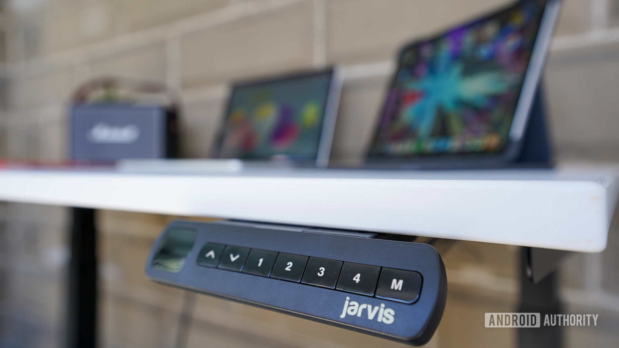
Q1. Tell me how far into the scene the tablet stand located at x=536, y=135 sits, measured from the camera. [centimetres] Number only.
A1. 53.5

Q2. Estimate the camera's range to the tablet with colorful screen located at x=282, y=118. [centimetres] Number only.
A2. 76.9

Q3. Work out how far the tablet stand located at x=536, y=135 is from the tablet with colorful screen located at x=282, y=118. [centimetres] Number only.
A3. 39.5

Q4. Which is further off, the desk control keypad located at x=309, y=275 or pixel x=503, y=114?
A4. pixel x=503, y=114

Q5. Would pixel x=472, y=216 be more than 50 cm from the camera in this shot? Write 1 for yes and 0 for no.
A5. 0

